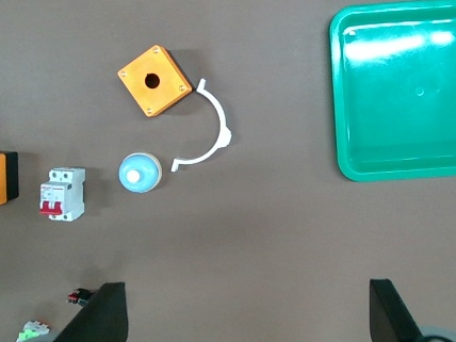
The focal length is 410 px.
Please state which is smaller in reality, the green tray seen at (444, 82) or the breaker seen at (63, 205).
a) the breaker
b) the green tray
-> a
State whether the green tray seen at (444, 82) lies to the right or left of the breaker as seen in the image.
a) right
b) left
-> a
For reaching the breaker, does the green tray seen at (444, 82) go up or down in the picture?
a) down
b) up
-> a
